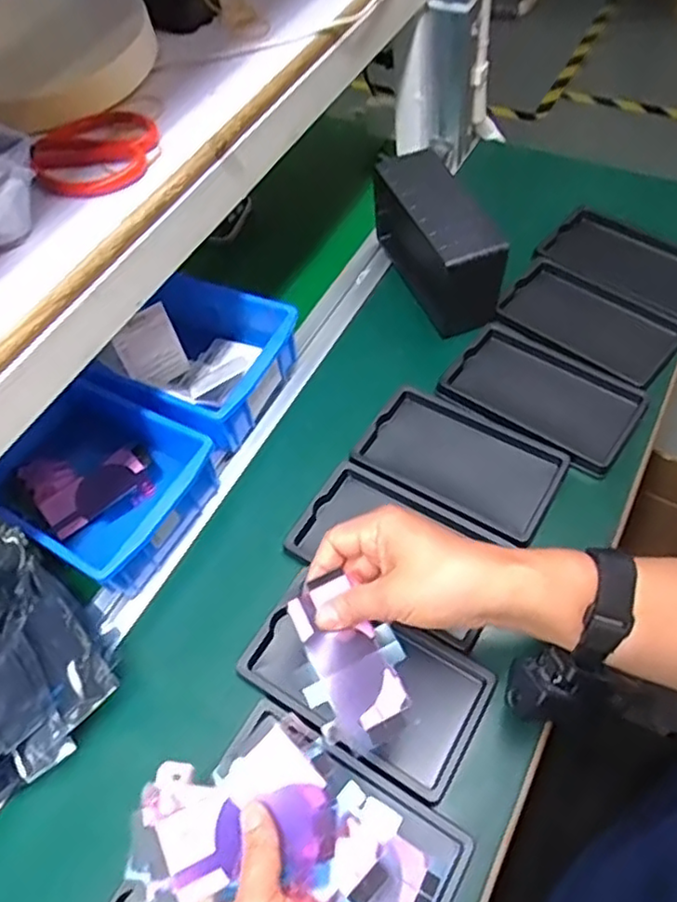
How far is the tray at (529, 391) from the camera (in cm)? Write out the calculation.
Opposite edges: (465, 352), (627, 439)
Real size ≈ 16.5 cm
Apparent size = √((627 − 465)² + (439 − 352)²) = 184 px
Focal length ≈ 640 px
Distance from the camera = focal length × real size / apparent size = 640 × 16.5 / 184 = 57.4 cm
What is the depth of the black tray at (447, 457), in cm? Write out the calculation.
Opposite edges: (378, 416), (549, 505)
Real size ≈ 16.3 cm
Apparent size = √((549 − 378)² + (505 − 416)²) = 193 px
Distance from the camera = focal length × real size / apparent size = 640 × 16.3 / 193 = 54.1 cm
